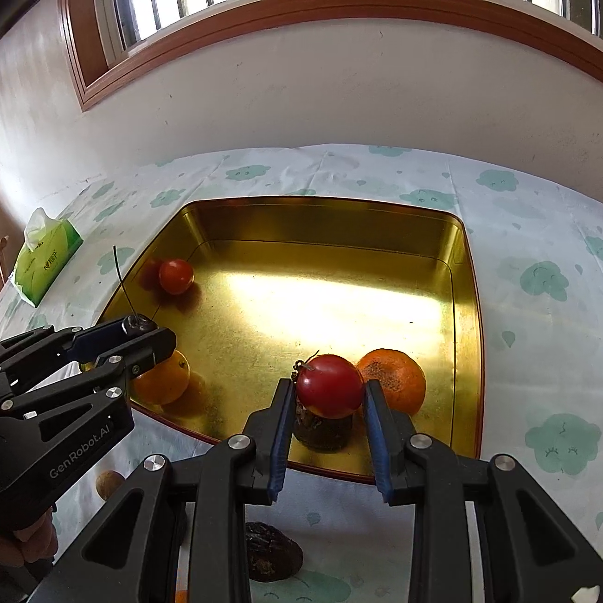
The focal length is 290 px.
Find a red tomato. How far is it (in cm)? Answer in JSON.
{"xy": [330, 388], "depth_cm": 10.8}
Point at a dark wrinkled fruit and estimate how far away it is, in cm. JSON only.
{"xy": [274, 555], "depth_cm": 9.4}
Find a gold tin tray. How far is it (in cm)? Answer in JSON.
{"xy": [295, 277], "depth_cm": 22.3}
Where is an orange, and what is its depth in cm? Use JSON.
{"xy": [400, 375], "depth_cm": 13.6}
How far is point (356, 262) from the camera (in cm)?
22.7
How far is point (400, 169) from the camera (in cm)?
32.0
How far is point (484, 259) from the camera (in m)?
0.223
